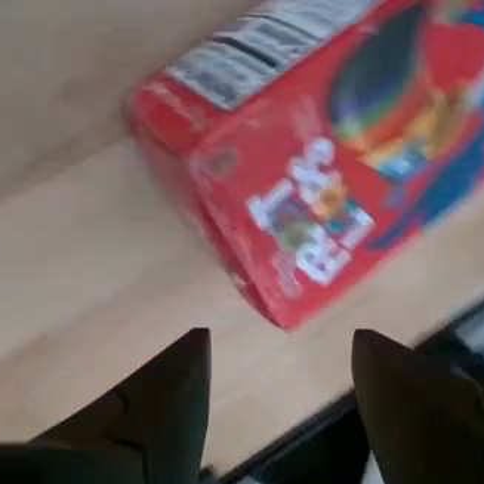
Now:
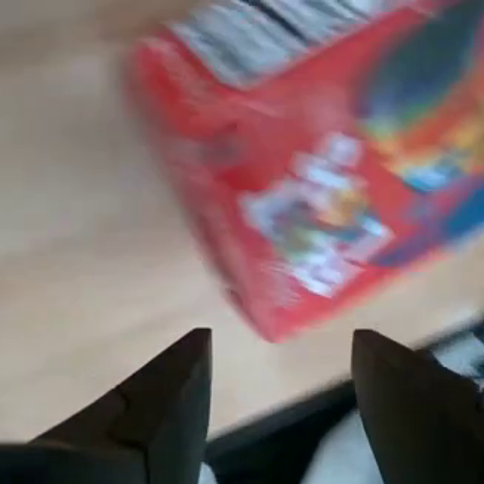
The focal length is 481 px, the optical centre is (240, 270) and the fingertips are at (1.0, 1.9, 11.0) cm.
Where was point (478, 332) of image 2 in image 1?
out of view
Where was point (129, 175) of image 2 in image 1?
[155, 223]
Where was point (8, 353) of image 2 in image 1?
[82, 390]
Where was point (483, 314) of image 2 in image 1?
out of view
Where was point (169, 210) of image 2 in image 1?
[192, 246]
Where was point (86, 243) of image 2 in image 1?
[132, 287]
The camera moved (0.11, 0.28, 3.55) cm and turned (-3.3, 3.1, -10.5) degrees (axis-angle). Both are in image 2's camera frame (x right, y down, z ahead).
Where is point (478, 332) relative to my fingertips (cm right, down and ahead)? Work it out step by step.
Match in image 1: out of view, so can't triangulate
Depth by eye ≈ 28.7 cm
Right of the camera = (x - centre x) * depth / focal length = (478 - 240) * 28.7 / 481 = 14.2 cm
Down from the camera = (y - centre y) * depth / focal length = (332 - 270) * 28.7 / 481 = 3.7 cm
Offset = (right, down, depth) - fingertips = (14.2, 3.7, 28.7) - (1.0, 1.9, 11.0) = (13.2, 1.8, 17.7) cm
Between the fingers? no
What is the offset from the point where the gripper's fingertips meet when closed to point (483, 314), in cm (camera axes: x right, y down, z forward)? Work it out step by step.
Match in image 1: out of view, so can't triangulate
Depth by eye ≈ 29.1 cm
Right of the camera = (x - centre x) * depth / focal length = (483 - 240) * 29.1 / 481 = 14.7 cm
Down from the camera = (y - centre y) * depth / focal length = (314 - 270) * 29.1 / 481 = 2.7 cm
Offset = (right, down, depth) - fingertips = (14.7, 2.7, 29.1) - (1.0, 1.9, 11.0) = (13.7, 0.8, 18.1) cm
Between the fingers? no
